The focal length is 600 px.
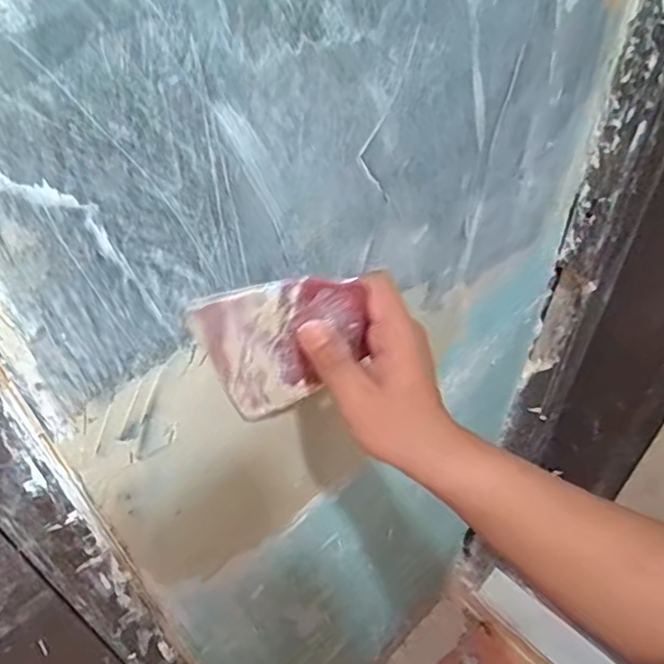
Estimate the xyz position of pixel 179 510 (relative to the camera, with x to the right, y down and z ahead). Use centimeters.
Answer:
(-11.2, 13.0, 42.7)

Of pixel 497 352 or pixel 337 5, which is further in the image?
pixel 497 352

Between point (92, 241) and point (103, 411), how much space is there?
105 millimetres

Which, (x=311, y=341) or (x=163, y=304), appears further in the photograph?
(x=311, y=341)

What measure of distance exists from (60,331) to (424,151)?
0.27 meters

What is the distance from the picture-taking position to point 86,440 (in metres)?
0.32

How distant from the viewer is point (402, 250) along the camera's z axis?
467mm

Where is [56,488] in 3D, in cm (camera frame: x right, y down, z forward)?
(-15.7, 8.9, 32.8)

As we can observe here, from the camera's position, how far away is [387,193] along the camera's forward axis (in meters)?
0.41

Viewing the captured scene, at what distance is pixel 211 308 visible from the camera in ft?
1.09

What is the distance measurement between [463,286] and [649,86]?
234 mm

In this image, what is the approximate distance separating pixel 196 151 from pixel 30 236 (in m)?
0.09

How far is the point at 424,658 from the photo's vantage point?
1350 mm

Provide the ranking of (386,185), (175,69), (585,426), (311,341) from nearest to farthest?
(175,69) → (311,341) → (386,185) → (585,426)

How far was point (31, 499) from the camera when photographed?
318 millimetres

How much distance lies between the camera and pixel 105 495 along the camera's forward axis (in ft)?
1.17

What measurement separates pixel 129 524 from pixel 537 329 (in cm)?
60.5

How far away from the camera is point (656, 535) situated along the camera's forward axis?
1.286 ft

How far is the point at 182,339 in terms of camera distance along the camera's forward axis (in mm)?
338

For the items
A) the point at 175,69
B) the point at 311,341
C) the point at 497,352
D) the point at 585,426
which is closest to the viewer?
the point at 175,69

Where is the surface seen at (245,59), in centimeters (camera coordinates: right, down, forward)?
(-4.1, -12.5, 27.3)

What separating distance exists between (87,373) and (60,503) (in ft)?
0.30

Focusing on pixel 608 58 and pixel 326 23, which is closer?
pixel 326 23
